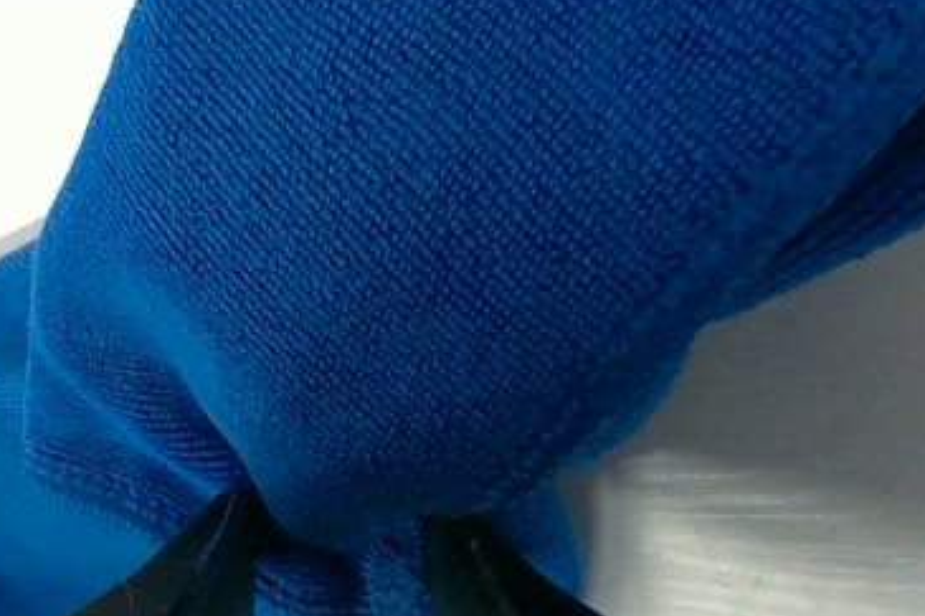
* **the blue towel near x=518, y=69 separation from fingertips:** 83 mm
